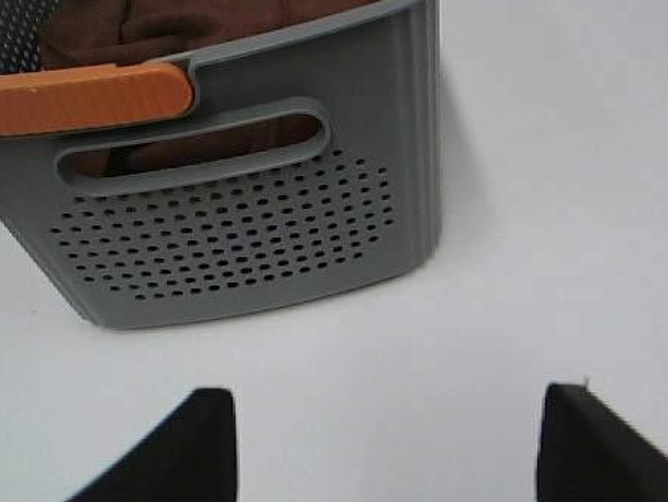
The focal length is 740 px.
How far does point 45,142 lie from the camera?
324 millimetres

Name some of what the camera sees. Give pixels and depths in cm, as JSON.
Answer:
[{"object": "orange handle", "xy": [50, 96], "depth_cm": 29.7}, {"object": "grey perforated basket", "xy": [254, 224], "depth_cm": 38.0}]

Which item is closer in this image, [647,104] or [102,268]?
[102,268]

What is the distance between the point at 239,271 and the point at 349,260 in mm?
61

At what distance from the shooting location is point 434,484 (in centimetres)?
36.3

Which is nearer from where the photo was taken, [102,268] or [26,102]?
[26,102]

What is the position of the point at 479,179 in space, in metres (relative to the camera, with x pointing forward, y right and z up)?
(0.490, 0.097, 0.048)

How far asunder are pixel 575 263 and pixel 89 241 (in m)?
0.271

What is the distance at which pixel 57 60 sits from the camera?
1.407 ft

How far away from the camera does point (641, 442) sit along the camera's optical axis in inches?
3.77

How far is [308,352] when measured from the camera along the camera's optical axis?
0.424 meters

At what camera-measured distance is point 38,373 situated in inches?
17.53

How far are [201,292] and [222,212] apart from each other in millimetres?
67

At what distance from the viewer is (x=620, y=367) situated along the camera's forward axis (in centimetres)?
38.6

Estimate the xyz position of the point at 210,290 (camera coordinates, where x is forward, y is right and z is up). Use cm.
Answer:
(41.9, -6.8, -2.2)

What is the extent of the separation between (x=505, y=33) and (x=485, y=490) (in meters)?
0.377

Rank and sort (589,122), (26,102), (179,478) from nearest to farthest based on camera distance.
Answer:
(179,478), (26,102), (589,122)

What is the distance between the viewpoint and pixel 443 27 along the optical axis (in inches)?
23.90
